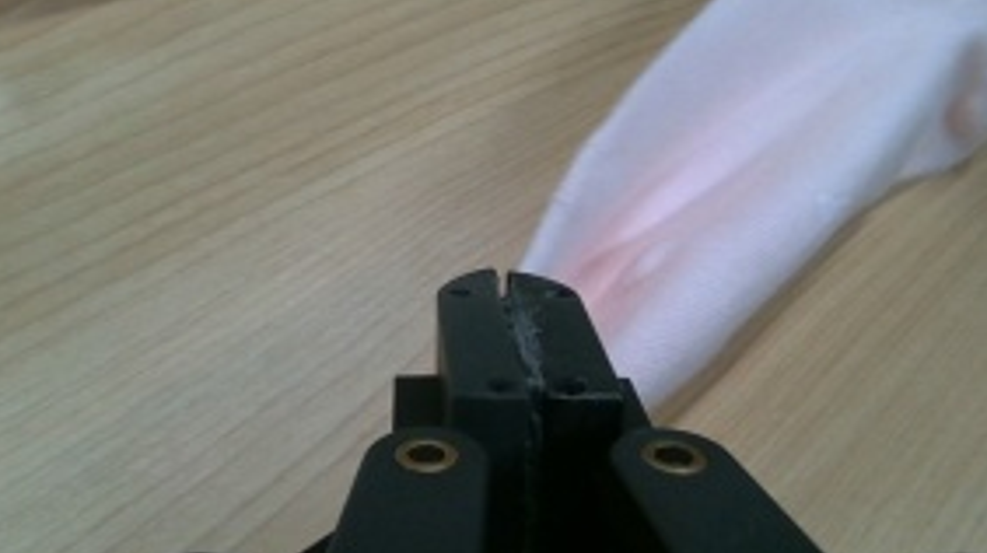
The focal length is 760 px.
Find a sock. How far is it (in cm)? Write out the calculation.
Position in the image: (831, 85)
Edges: (700, 16), (881, 196)
Apparent size = sqrt((881 - 700)^2 + (196 - 16)^2) = 255 px
Physical size ≈ 5.7 cm
Distance = focal length * physical size / apparent size = 760 * 5.7 / 255 = 17.0 cm
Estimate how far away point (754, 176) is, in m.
0.16
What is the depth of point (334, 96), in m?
0.16
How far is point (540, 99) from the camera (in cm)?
17.6
